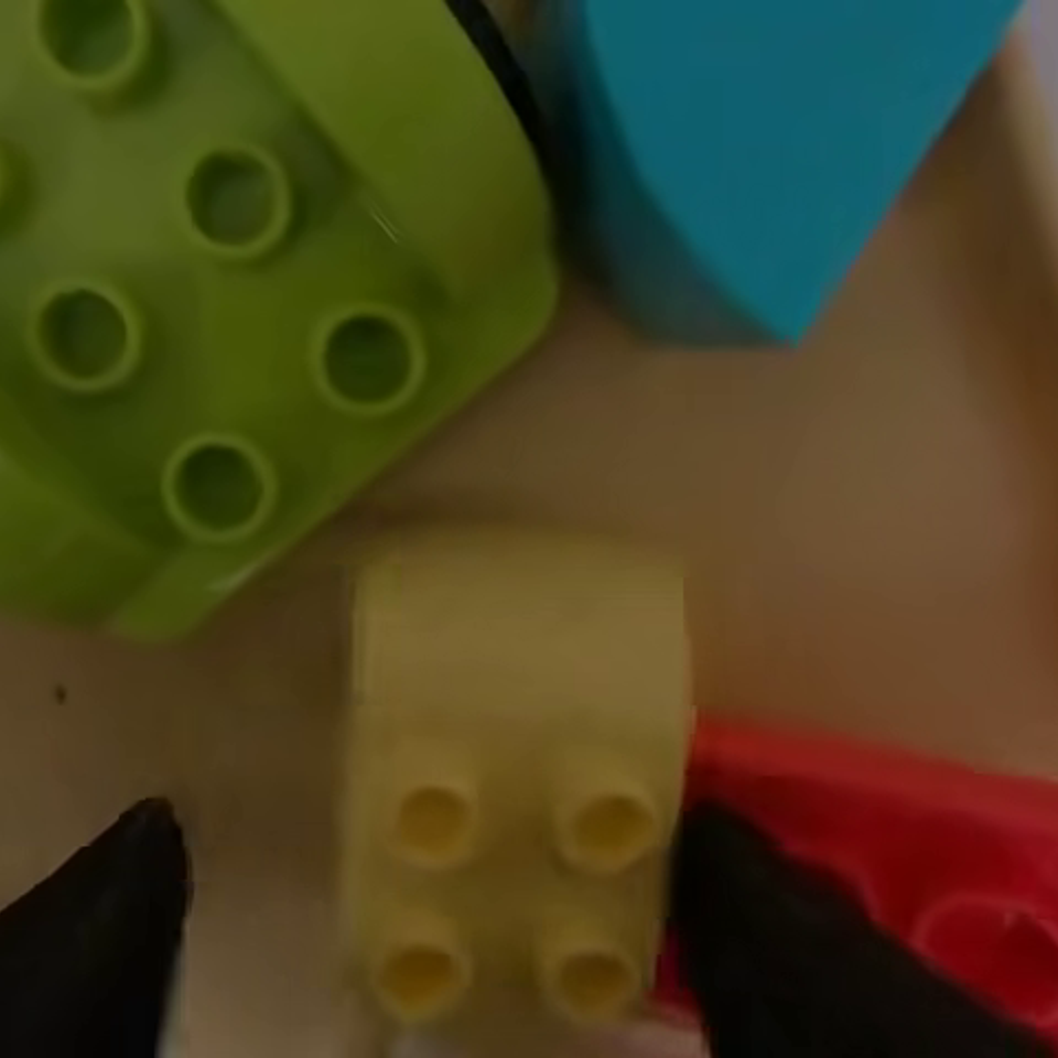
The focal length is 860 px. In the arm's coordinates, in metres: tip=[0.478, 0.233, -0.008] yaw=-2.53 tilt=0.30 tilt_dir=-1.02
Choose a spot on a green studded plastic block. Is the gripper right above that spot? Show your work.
Green studded plastic block: pixel (146, 285)
Where the gripper would land: (424, 849)
Error right in the picture: about -0.024 m
Error up in the picture: about 0.058 m
Picture right, in the arm's axes = (cos(yaw), sin(yaw)) = (cos(-2.53), sin(-2.53)) = (-0.819, -0.574)
Picture up, in the arm's axes = (-sin(yaw), cos(yaw)) = (0.574, -0.819)
Move = error right * picture right + error up * picture up = -0.024 * (-0.819, -0.574) + 0.058 * (0.574, -0.819) = (0.053, -0.034) m
Goal = tip + move = (0.478, 0.233) + (0.053, -0.034) = (0.531, 0.199) m
Length of the move = sqrt(0.053^2 + (-0.034)^2) = 0.063 m
Lined up (within 0.02 m)? 0.063 >= 0.02, so no
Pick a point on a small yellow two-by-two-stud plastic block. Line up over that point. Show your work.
Small yellow two-by-two-stud plastic block: pixel (514, 662)
Where the gripper would land: (424, 849)
Error right in the picture: about 0.008 m
Error up in the picture: about 0.025 m
Picture right, in the arm's axes = (cos(yaw), sin(yaw)) = (cos(-2.53), sin(-2.53)) = (-0.819, -0.574)
Picture up, in the arm's axes = (-sin(yaw), cos(yaw)) = (0.574, -0.819)
Move = error right * picture right + error up * picture up = 0.008 * (-0.819, -0.574) + 0.025 * (0.574, -0.819) = (0.008, -0.025) m
Goal = tip + move = (0.478, 0.233) + (0.008, -0.025) = (0.486, 0.208) m
Length of the move = sqrt(0.008^2 + (-0.025)^2) = 0.026 m
Lined up before the move (within 0.02 m)? 0.026 >= 0.02, so no
